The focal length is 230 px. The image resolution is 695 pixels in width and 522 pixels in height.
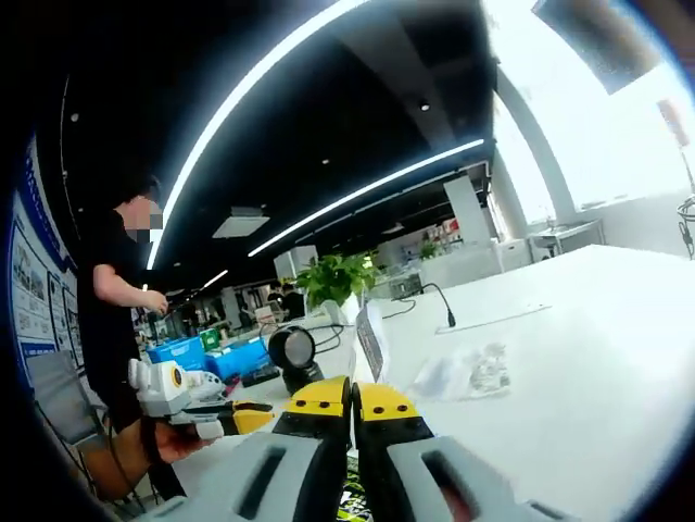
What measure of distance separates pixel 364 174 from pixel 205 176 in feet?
8.53

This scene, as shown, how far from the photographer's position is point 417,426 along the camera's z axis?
6.6 cm

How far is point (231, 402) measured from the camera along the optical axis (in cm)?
24.1

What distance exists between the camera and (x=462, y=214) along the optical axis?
15.616 feet

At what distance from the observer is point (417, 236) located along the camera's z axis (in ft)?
17.53

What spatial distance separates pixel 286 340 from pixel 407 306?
66.4 cm

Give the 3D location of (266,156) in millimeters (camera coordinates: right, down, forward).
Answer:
(-1217, -1456, 2548)

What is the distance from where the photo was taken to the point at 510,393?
20.3 cm

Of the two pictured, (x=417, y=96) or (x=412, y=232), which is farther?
(x=412, y=232)

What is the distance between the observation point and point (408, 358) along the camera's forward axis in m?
0.43

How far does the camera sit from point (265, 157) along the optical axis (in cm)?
257.0

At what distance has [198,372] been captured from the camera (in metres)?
0.48

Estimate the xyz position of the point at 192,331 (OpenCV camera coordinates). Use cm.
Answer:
(-99.0, 36.7, 105.8)

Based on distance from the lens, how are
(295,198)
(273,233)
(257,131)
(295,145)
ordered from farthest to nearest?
(273,233), (295,198), (295,145), (257,131)

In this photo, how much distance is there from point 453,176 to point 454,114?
2.29 meters

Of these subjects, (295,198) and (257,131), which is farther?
(295,198)

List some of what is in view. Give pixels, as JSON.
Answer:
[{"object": "clear packet", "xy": [465, 371]}]

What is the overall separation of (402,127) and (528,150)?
1720 mm
